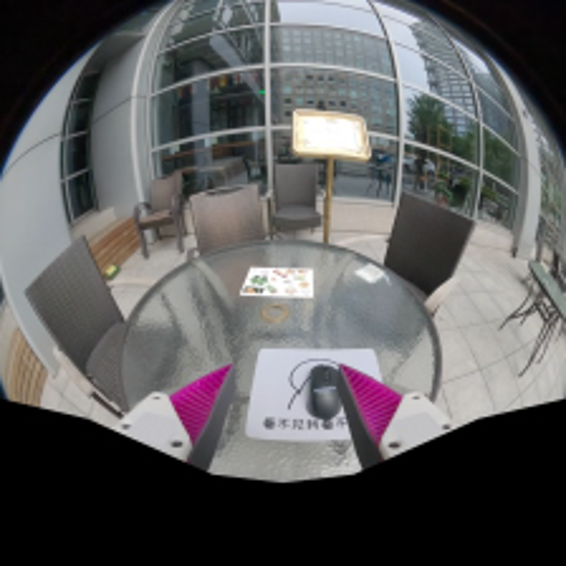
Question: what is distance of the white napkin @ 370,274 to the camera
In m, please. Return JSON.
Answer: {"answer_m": 0.724}

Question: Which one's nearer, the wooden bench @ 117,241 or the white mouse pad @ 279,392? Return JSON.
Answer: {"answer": "white mouse pad"}

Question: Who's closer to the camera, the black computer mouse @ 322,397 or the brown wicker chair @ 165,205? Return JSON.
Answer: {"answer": "black computer mouse"}

